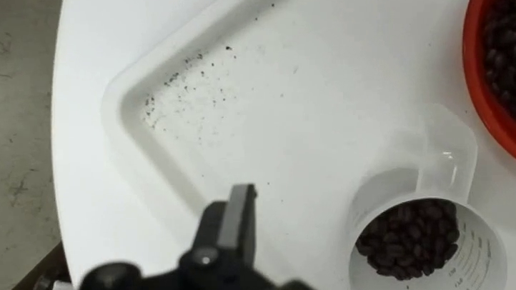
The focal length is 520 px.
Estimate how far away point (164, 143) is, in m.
0.364
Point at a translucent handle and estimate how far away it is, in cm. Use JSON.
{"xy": [451, 148], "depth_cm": 35.3}
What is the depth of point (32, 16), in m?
1.124
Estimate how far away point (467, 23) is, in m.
0.281
